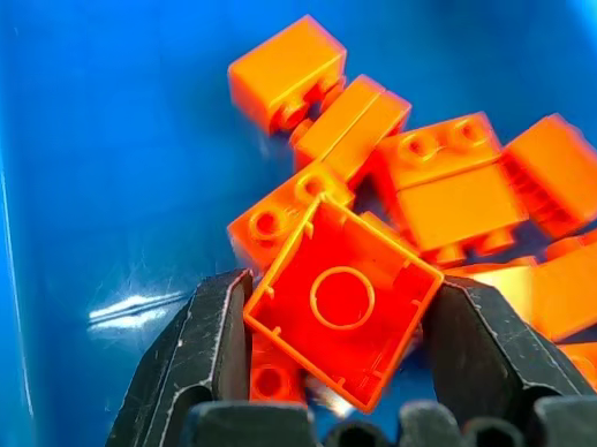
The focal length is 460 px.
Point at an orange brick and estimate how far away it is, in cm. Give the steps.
Pixel: (288, 74)
Opposite edges: (243, 112), (331, 37)
Apparent size = sqrt((331 - 243)^2 + (112 - 37)^2) = 116 px
Physical size: about 3.5 cm
Depth = focal length * physical size / apparent size = 460 * 3.5 / 116 = 13.9 cm
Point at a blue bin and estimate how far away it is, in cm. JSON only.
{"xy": [101, 160], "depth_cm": 13.8}
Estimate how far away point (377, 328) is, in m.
0.103
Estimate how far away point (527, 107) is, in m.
0.147
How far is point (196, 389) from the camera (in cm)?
6.4
